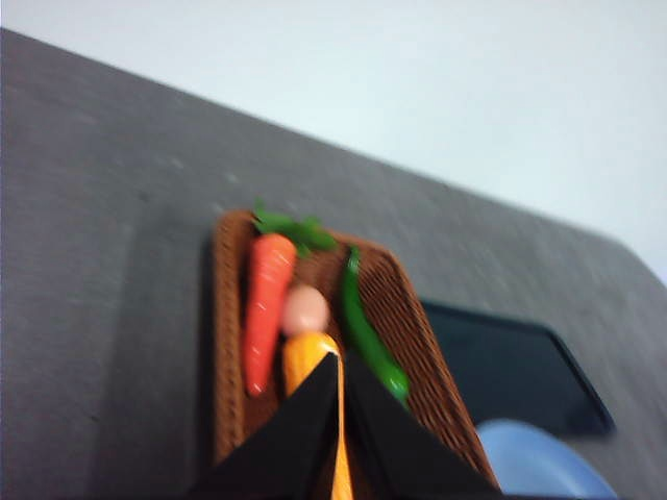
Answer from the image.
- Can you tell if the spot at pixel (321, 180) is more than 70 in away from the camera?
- No.
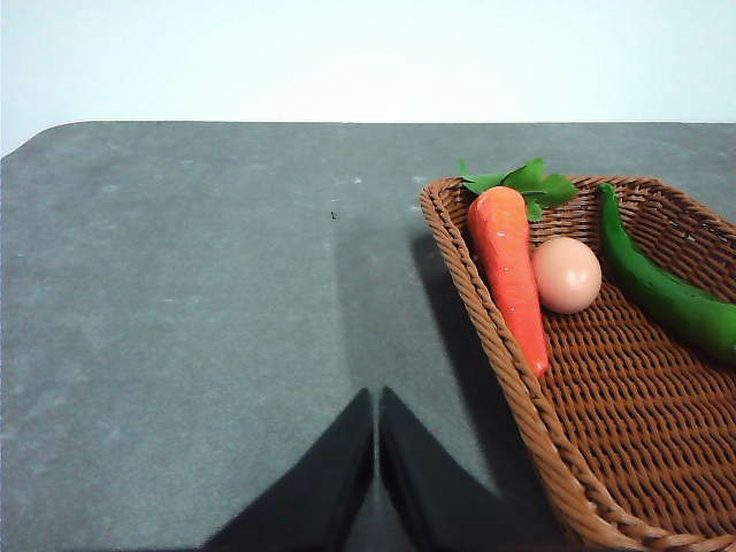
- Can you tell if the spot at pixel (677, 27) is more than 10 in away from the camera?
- Yes.
